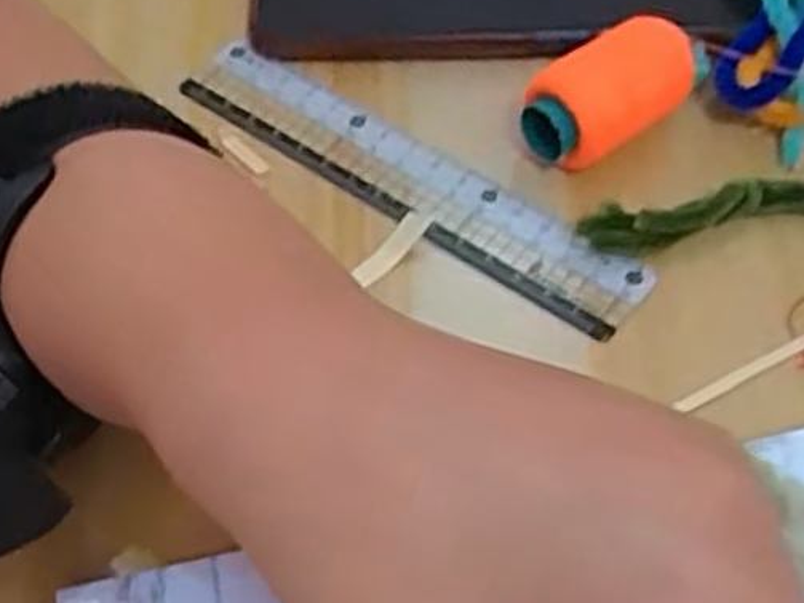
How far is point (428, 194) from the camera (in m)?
0.328
